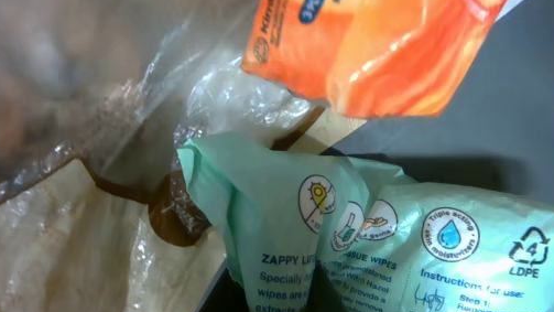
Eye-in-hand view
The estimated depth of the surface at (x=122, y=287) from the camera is 9.2 centimetres.
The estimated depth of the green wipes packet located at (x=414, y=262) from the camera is 8.8 centimetres.
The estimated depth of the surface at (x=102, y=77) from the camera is 7.5 centimetres.
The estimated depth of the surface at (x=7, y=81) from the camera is 7.1 centimetres.
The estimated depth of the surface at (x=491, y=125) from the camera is 10.8 centimetres.
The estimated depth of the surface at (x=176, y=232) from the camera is 9.4 centimetres.
